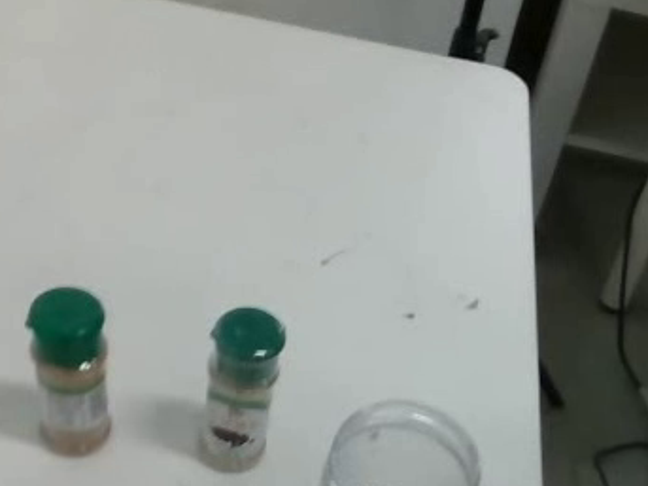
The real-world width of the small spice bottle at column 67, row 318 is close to 33 millimeters.
